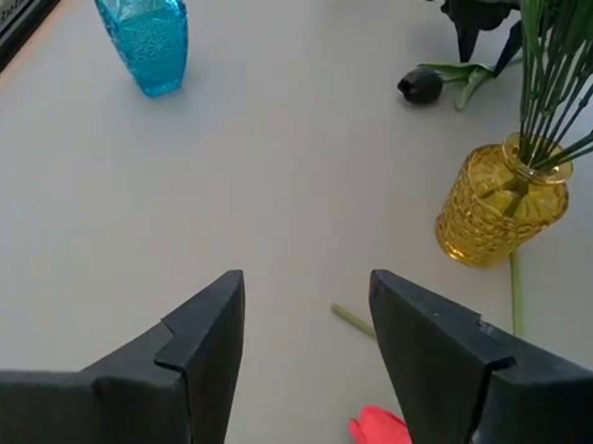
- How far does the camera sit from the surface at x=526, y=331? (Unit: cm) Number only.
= 31
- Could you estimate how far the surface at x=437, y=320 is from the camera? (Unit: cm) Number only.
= 8
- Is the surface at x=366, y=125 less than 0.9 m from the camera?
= Yes
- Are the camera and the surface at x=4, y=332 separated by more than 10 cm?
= Yes
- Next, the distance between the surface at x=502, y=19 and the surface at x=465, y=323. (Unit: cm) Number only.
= 39
